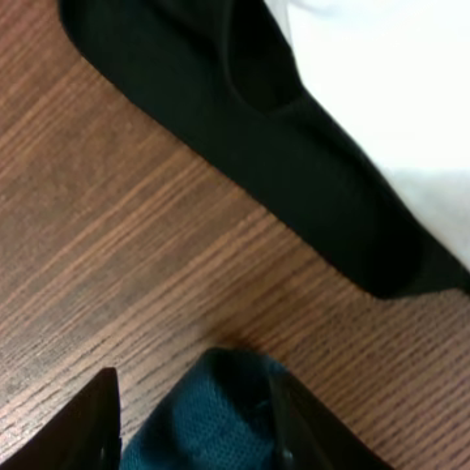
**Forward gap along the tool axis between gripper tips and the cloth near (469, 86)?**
19mm

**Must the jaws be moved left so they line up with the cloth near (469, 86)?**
No

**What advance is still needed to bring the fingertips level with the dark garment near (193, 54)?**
51mm

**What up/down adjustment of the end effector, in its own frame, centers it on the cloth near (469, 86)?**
Up by 63mm

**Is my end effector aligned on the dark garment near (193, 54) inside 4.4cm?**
No

